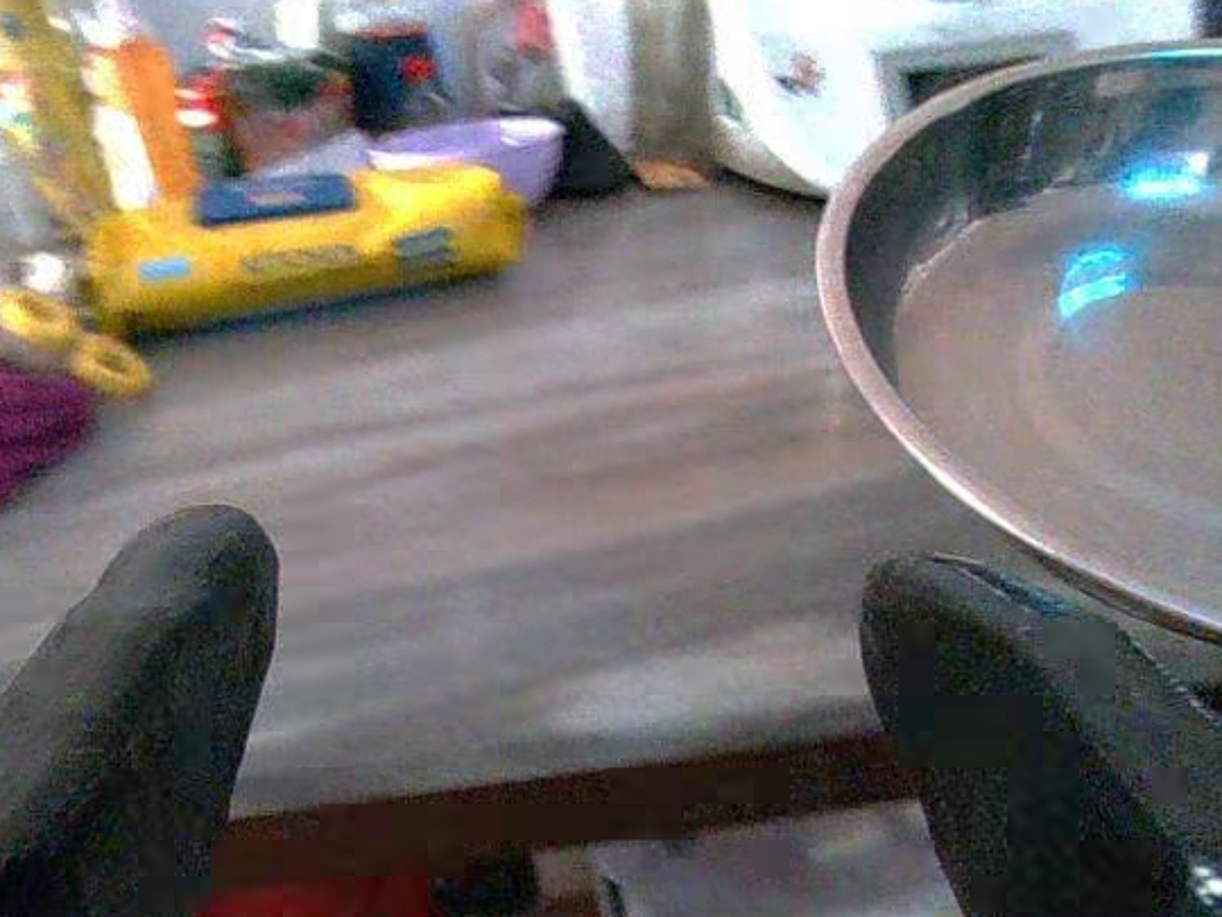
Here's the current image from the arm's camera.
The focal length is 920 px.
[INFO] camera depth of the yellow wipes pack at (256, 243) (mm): 481
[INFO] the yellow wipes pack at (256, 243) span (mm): 232
